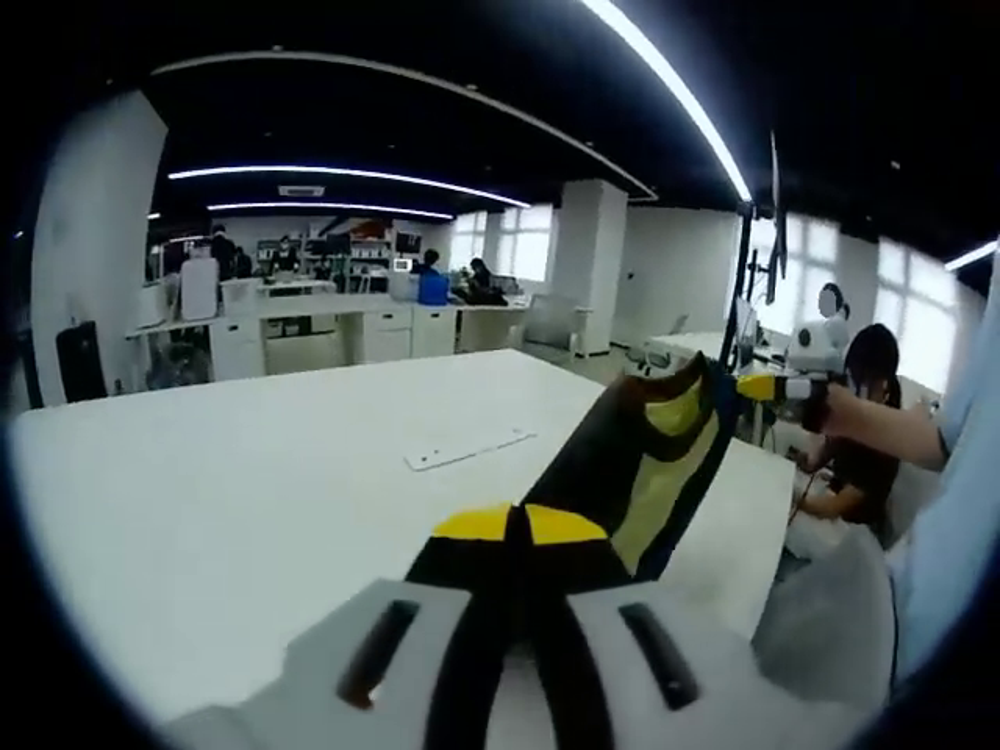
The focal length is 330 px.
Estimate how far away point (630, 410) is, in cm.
16.3
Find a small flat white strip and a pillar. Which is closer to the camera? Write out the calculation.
Small flat white strip: at (469, 450), depth ≈ 63.3 cm
Pillar: at (586, 266), depth ≈ 443.1 cm
Comparison: 63.3 < 443.1
Closer: small flat white strip
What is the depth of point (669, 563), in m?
0.373
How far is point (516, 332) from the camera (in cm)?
316.4
